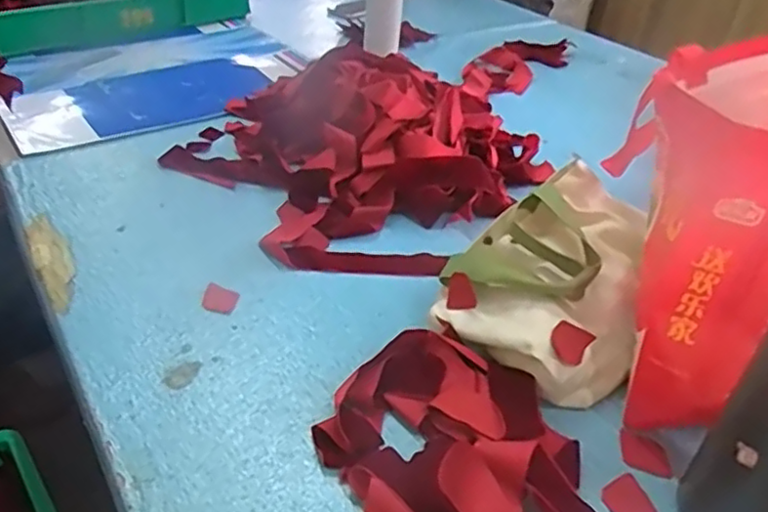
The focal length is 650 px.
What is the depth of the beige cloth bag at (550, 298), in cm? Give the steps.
Endpoints: (586, 165), (463, 341)
Physical size: about 20.0 cm
Apparent size = sqrt((586 - 463)^2 + (341 - 165)^2) = 215 px
Distance = focal length * physical size / apparent size = 650 * 20.0 / 215 = 60.5 cm
